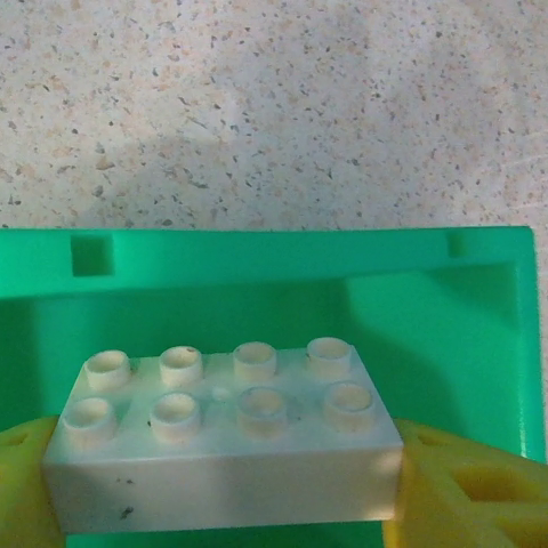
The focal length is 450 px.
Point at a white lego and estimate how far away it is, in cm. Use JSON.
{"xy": [258, 434], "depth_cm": 7.7}
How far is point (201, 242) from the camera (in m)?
0.083
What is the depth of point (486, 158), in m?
0.248
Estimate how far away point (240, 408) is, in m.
0.079
